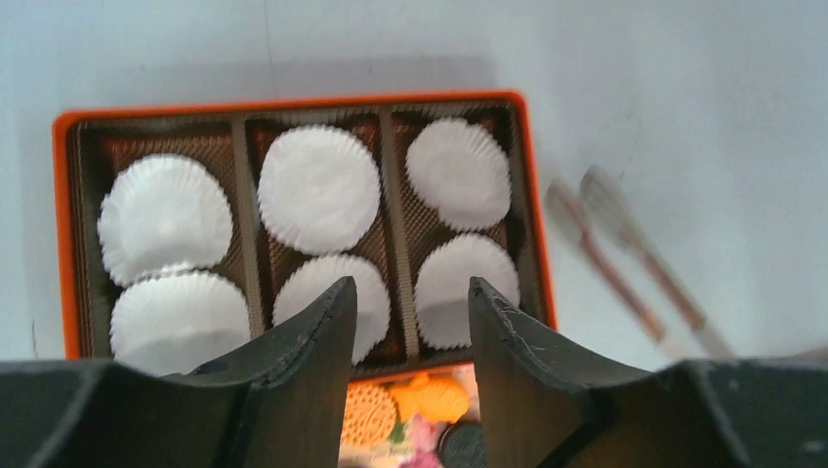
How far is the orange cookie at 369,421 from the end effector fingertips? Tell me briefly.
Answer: From the fingertips, the distance to the orange cookie at 369,421 comes to 21.6 cm.
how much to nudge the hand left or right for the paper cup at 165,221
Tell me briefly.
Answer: Measured left/right from the fingertips, the paper cup at 165,221 sits 18.4 cm to the left.
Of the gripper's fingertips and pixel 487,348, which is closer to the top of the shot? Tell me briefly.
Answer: The gripper's fingertips are closer to the top edge than pixel 487,348.
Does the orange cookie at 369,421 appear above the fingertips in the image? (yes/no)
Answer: No.
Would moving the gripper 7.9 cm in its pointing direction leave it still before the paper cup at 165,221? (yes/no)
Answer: yes
